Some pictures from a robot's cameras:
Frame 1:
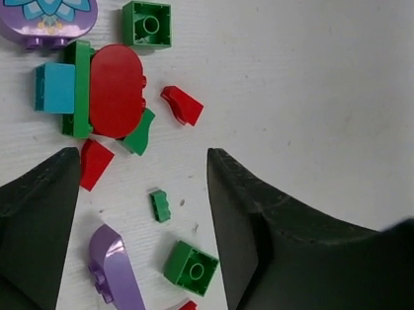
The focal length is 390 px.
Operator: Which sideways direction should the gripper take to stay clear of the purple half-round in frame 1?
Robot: right
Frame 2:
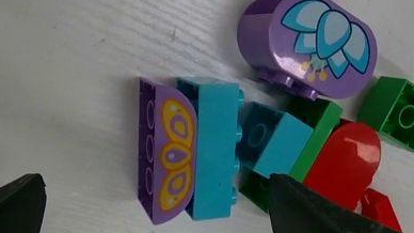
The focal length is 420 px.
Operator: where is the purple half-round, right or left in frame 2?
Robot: right
